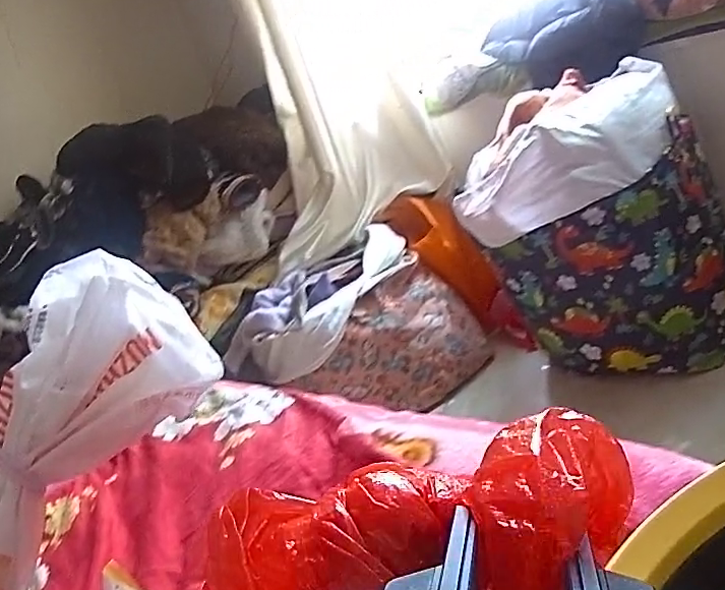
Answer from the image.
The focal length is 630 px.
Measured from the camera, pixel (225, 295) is 73.9 inches away.
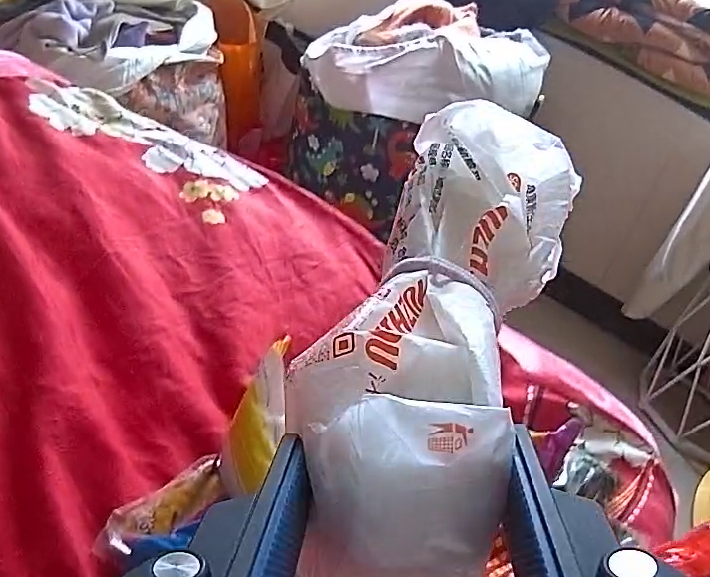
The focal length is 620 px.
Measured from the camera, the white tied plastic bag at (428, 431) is 4.4 inches away.
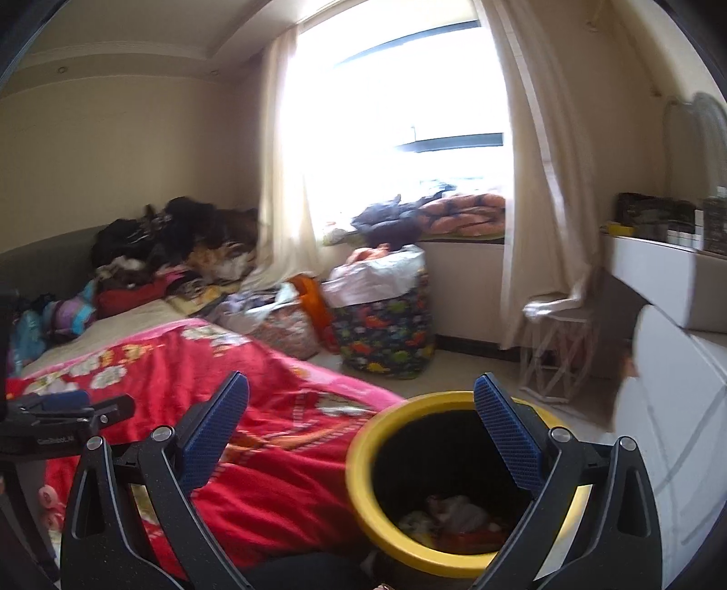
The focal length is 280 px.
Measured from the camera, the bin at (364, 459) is 10.4 inches away.
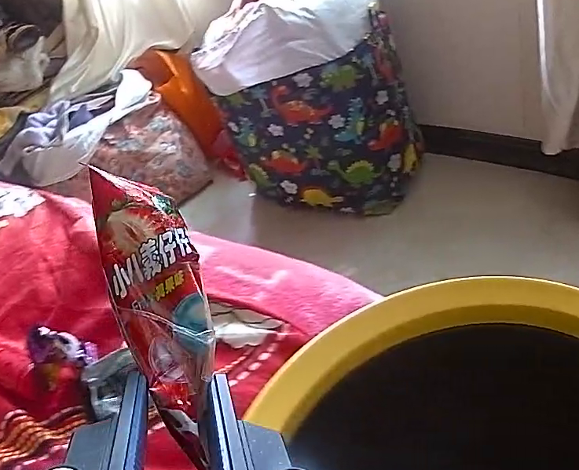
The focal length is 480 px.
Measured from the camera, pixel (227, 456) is 3.4 inches away.
